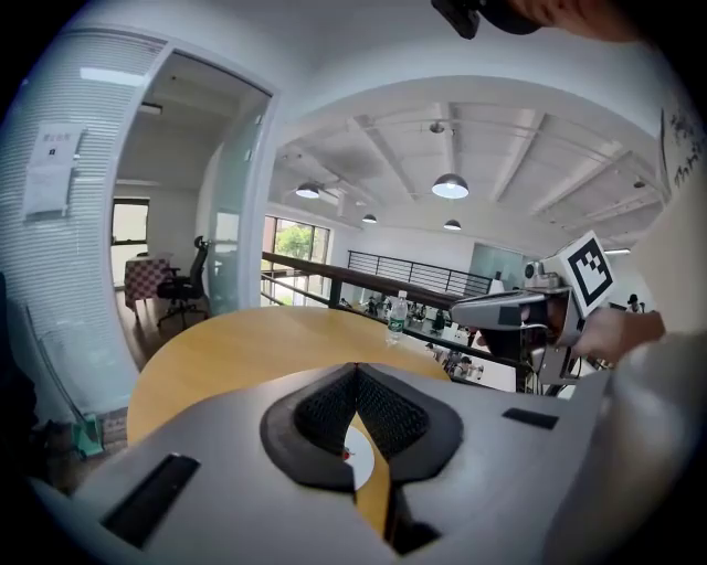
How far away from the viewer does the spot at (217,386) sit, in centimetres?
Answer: Maybe 31cm.
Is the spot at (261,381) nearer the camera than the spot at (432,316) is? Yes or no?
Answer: Yes.
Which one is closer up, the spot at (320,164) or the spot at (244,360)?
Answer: The spot at (244,360), it seems.
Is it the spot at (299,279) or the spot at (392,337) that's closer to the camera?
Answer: The nearer one is the spot at (392,337).
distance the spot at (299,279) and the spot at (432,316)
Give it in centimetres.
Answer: About 536cm, straight-line.
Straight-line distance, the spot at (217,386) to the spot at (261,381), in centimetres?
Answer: approx 12cm
